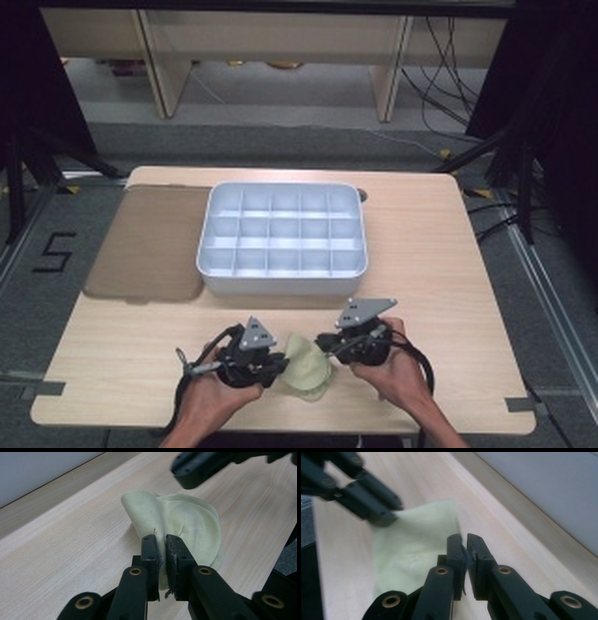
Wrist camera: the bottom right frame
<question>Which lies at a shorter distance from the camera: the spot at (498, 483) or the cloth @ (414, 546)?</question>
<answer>the cloth @ (414, 546)</answer>
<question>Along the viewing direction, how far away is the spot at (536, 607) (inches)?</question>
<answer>1.9 in</answer>
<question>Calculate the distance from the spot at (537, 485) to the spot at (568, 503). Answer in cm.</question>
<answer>3.5 cm</answer>
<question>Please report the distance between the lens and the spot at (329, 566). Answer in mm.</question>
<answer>157 mm</answer>
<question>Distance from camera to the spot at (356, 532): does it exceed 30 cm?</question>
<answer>no</answer>
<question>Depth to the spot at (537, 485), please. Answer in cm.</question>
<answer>15.9 cm</answer>
